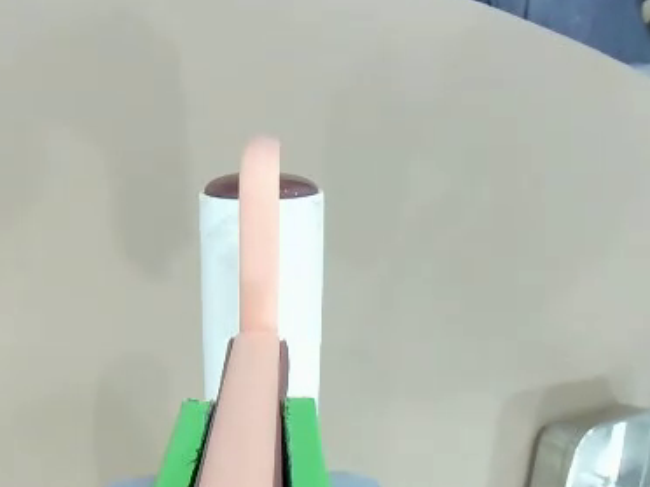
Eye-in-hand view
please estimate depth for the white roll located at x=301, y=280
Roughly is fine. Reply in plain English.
Looks like 0.20 metres.

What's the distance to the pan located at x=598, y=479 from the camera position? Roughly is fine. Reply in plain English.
I'd estimate 0.63 metres.

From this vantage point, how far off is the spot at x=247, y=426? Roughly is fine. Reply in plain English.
That's 0.13 metres.

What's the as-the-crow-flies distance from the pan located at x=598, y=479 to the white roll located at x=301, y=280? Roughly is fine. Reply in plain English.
0.58 metres or so.

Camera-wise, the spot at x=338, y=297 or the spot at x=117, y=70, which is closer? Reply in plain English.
Closer: the spot at x=117, y=70

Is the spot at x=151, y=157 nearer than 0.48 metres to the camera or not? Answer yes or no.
yes

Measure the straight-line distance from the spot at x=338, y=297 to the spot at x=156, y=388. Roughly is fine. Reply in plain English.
Around 0.14 metres.

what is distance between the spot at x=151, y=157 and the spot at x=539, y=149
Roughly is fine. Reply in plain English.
I'd say 0.34 metres.

